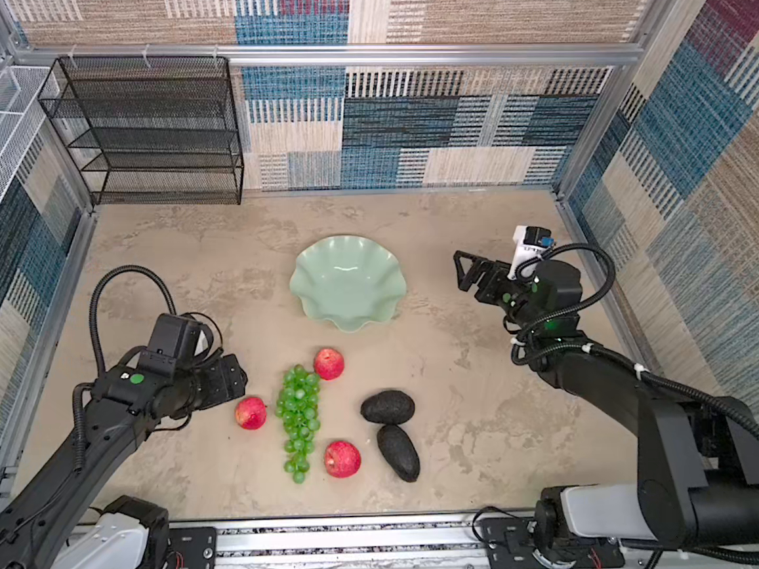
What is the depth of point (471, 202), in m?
1.218
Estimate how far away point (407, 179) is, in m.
1.262
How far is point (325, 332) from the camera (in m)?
0.947
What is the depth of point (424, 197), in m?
1.226
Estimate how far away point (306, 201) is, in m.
1.228
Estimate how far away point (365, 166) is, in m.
1.223
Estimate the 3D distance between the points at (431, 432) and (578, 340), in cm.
31.0
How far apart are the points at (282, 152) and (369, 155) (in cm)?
21.0
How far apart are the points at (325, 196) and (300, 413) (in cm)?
56.7
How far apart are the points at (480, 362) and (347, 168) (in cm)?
54.5
